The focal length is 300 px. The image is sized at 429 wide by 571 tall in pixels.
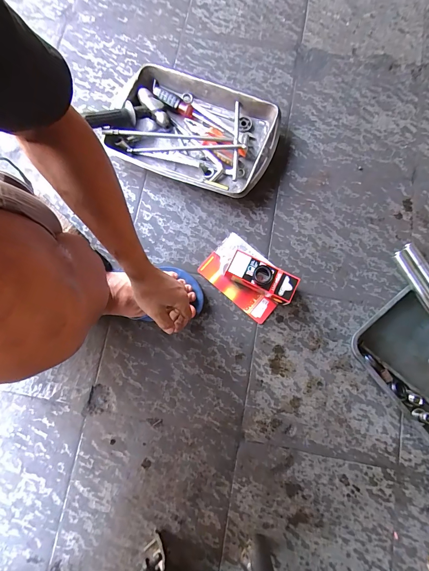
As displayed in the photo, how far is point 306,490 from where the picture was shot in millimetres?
547

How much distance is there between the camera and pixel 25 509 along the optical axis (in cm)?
54.6

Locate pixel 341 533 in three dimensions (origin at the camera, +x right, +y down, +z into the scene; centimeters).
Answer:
(22.7, 44.4, 53.4)

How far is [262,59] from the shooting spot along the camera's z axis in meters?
0.726

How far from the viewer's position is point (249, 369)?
592 mm

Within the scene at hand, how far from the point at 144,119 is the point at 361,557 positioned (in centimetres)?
96.5

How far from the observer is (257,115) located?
2.227ft

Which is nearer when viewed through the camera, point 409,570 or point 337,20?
point 409,570

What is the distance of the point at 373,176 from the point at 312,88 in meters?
0.259

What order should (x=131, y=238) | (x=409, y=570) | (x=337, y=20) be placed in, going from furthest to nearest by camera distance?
(x=337, y=20) → (x=409, y=570) → (x=131, y=238)

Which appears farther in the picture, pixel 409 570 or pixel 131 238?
pixel 409 570

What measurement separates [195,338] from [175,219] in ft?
0.855

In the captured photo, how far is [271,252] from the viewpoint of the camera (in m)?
0.638

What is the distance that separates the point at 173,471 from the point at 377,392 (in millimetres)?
416

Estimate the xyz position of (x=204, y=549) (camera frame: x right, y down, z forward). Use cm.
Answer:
(-1.8, 47.0, 53.2)

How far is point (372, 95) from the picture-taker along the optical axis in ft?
2.277

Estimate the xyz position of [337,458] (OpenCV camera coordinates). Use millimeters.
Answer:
(228, 322, 556)

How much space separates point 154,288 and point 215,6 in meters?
0.790

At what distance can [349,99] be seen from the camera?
2.270 feet

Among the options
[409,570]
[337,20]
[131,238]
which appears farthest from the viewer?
[337,20]

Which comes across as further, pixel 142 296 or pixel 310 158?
pixel 310 158

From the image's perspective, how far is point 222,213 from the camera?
0.654m

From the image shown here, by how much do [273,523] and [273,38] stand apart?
1059 millimetres
